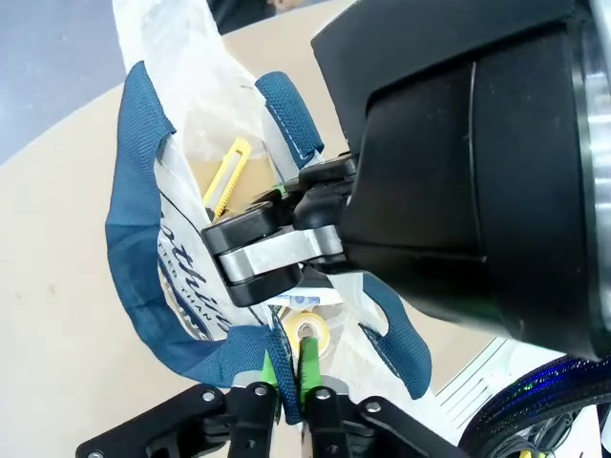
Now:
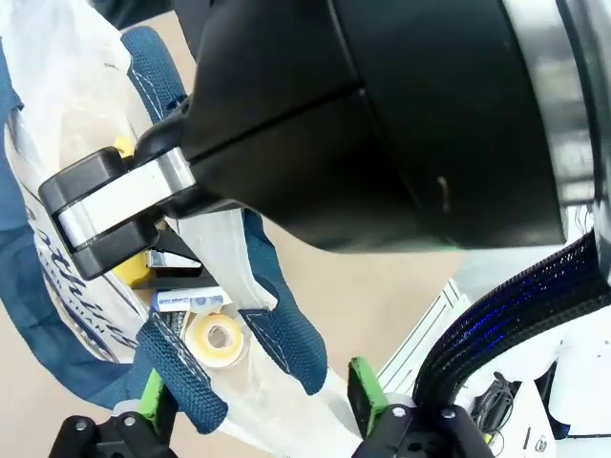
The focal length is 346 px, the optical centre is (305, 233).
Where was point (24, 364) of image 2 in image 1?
[99, 357]
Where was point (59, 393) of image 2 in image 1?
[133, 384]
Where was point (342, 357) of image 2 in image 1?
hidden
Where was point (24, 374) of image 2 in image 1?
[98, 366]
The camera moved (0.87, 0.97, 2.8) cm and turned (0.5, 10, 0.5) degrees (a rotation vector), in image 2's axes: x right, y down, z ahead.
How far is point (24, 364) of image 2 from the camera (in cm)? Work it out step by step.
Match in image 1: (99, 357)
Lens distortion: too large to triangulate
Estimated depth ≈ 28.5 cm
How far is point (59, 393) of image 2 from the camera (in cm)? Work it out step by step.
Match in image 1: (133, 384)
Lens distortion: too large to triangulate
Estimated depth ≈ 30.0 cm
